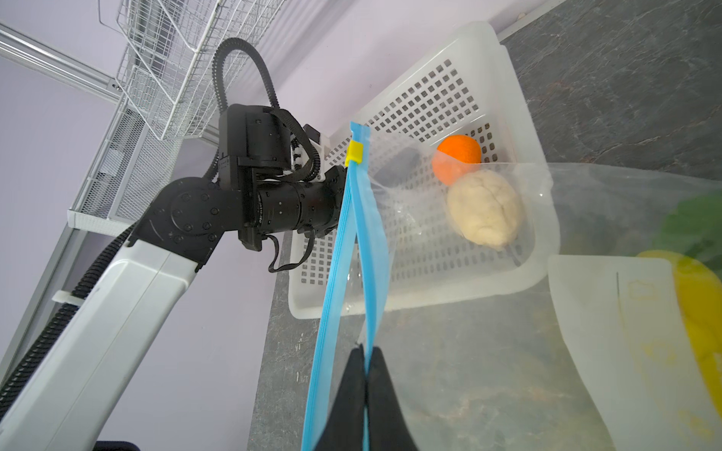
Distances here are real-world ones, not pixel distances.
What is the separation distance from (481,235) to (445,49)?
0.203m

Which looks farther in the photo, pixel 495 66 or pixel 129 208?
pixel 129 208

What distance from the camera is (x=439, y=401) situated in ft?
0.982

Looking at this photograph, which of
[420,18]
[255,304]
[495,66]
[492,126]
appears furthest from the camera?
[255,304]

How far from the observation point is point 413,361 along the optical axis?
0.334 meters

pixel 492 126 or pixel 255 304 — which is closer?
pixel 492 126

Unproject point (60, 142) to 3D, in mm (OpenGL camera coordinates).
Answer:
(-578, 151, -497)

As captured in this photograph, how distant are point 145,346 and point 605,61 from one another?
19.36 inches

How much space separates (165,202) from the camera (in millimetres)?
207

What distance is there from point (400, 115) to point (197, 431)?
0.721 m

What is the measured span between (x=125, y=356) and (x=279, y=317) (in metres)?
0.427

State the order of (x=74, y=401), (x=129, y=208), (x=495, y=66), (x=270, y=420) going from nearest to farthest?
(x=74, y=401)
(x=495, y=66)
(x=129, y=208)
(x=270, y=420)

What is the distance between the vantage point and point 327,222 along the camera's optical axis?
33.6 cm

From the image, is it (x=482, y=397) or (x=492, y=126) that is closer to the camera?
(x=482, y=397)

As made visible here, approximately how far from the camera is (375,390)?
0.238 feet

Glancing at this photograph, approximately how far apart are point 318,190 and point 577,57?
32.6 cm

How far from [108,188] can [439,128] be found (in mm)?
633

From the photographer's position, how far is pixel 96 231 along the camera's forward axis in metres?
0.466

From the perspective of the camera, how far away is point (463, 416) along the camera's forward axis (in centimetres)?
27.7

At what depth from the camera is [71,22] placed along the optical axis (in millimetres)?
432

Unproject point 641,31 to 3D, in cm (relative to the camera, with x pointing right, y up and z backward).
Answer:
(27.4, 17.8, -24.0)

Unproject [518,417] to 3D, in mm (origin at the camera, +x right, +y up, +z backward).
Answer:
(146, -167, -243)

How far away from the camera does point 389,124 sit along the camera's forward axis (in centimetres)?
38.0
